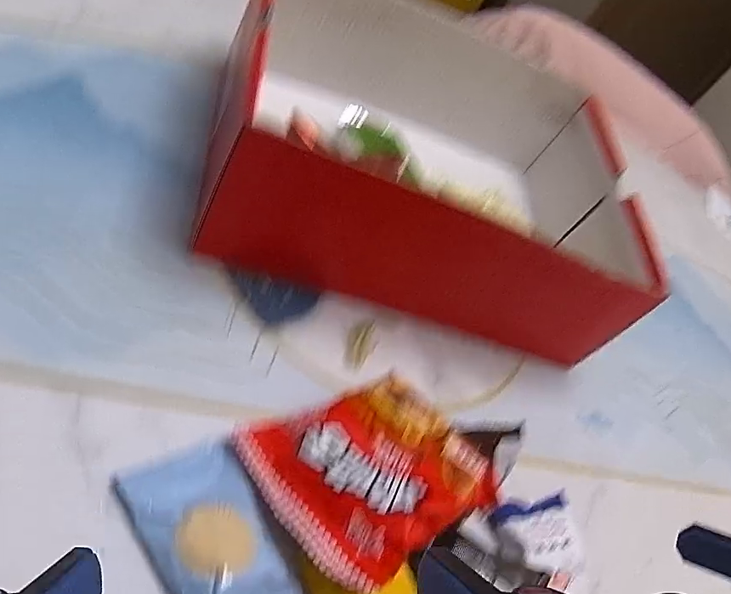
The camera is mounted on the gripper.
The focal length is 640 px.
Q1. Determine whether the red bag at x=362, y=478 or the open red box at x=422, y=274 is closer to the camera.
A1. red bag

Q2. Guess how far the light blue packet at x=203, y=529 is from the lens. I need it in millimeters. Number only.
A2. 253

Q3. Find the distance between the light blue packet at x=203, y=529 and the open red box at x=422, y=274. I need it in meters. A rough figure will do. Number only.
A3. 0.19

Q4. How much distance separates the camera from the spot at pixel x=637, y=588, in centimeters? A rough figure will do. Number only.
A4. 38

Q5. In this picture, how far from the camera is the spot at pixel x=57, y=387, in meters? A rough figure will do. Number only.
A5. 0.27

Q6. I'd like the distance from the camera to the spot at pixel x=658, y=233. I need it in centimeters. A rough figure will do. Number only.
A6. 67

